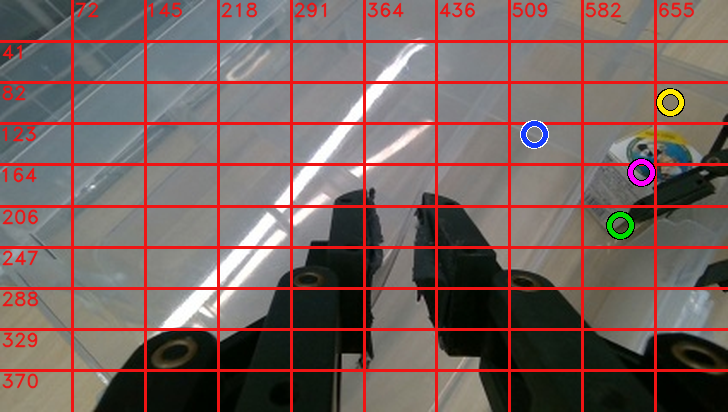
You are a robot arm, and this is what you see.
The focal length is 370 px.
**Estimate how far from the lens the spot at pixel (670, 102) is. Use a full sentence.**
Looking through the camera, the spot at pixel (670, 102) is about 0.341 meters away.

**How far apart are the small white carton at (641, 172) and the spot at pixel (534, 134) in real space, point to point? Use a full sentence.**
The segment joining the small white carton at (641, 172) and the spot at pixel (534, 134) has a length of 0.116 meters.

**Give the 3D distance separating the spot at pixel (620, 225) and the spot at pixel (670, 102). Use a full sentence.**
The Euclidean distance from the spot at pixel (620, 225) to the spot at pixel (670, 102) measures 0.158 meters.

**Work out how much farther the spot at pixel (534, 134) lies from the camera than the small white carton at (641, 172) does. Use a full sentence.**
The depth of the spot at pixel (534, 134) minus the depth of the small white carton at (641, 172) comes out to 0.104 meters.

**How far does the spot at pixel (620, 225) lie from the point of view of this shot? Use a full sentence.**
The spot at pixel (620, 225) appears at a camera distance of 0.275 meters.

